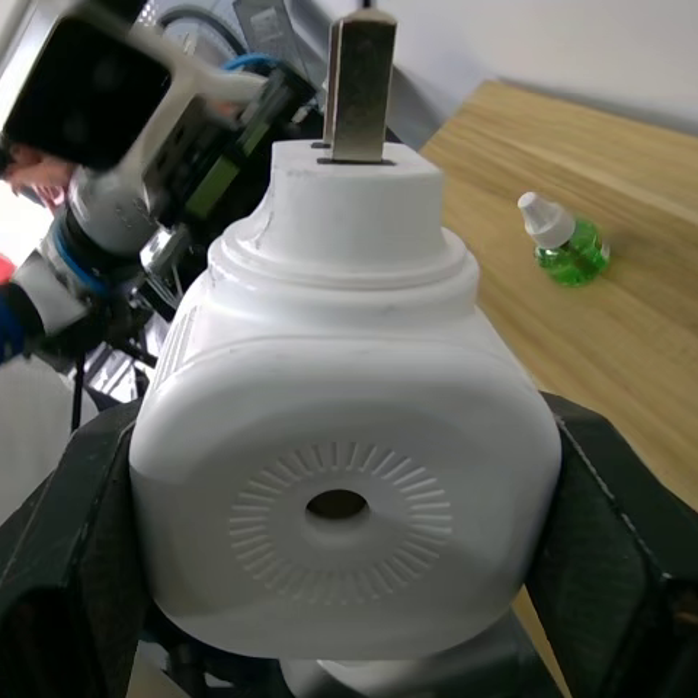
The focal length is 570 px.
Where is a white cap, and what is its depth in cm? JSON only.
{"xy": [548, 224], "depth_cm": 38.2}
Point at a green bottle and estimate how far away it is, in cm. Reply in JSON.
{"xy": [572, 250], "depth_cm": 39.0}
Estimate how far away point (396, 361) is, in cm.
6.6
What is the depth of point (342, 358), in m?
0.065
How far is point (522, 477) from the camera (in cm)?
7.2
